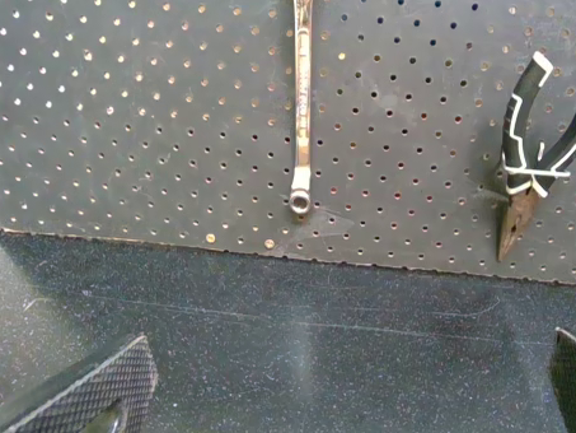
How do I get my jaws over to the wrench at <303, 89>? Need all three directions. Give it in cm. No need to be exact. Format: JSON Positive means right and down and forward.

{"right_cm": -4, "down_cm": -1, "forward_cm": 24}

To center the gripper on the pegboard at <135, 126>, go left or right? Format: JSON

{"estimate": "left"}

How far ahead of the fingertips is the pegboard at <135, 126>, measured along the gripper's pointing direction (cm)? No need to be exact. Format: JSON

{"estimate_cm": 24}

